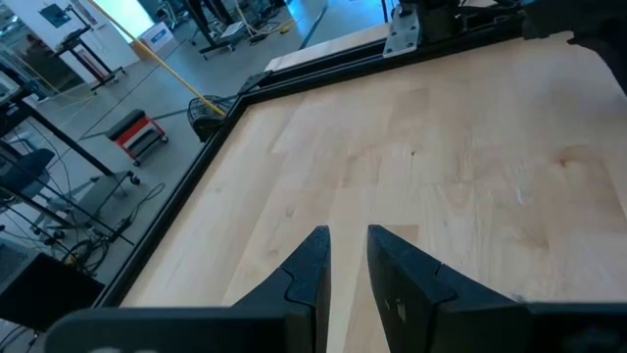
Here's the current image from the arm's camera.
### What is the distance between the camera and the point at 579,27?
Approx. 25 cm.

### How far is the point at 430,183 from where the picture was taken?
Approx. 30 cm.

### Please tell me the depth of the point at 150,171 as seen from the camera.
Approx. 280 cm.

